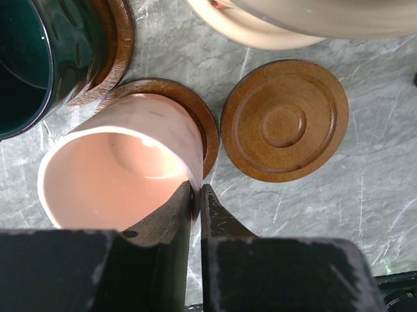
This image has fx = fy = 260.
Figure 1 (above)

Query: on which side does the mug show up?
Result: Left.
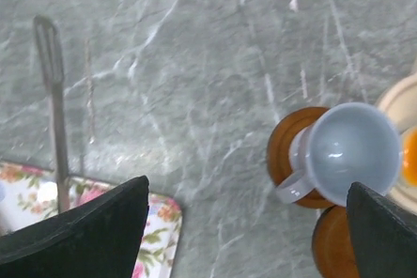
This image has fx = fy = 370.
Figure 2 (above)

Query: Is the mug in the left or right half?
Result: Right.
